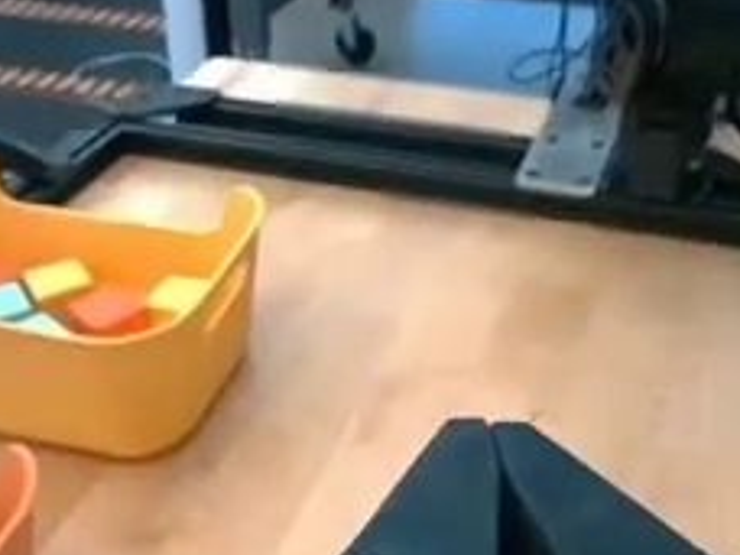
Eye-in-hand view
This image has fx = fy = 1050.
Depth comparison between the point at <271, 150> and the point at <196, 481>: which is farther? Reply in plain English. The point at <271, 150> is the farther one.
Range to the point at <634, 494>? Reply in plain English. Estimated at 45.7 centimeters.
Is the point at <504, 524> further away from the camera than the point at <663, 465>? nope
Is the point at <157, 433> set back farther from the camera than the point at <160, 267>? nope
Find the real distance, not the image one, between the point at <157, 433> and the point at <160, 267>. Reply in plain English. About 12.2 centimeters.
